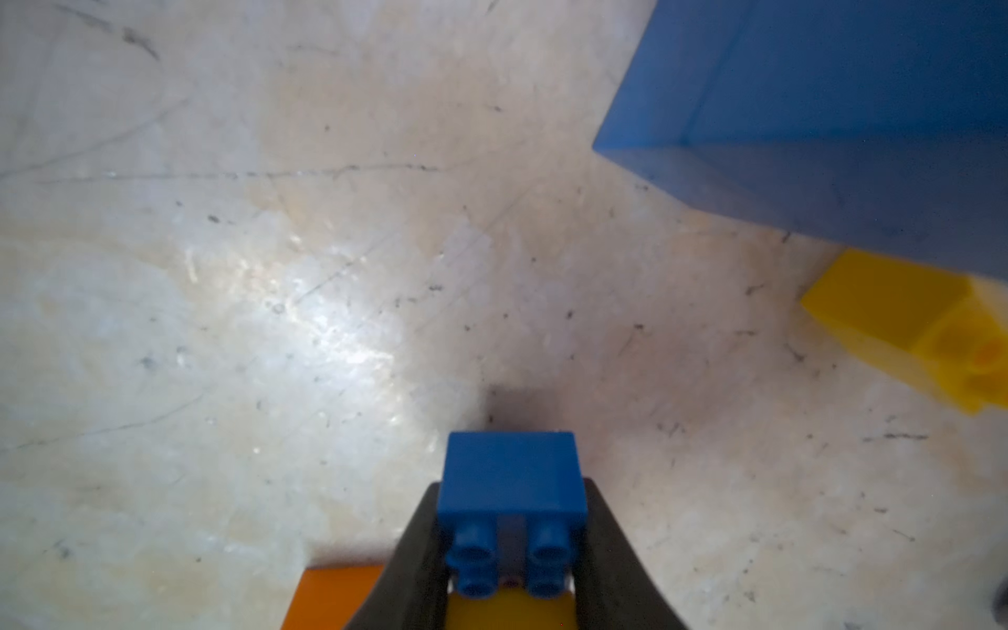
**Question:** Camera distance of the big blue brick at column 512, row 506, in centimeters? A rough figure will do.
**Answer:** 8

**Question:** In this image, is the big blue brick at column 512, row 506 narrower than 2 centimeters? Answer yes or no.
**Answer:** no

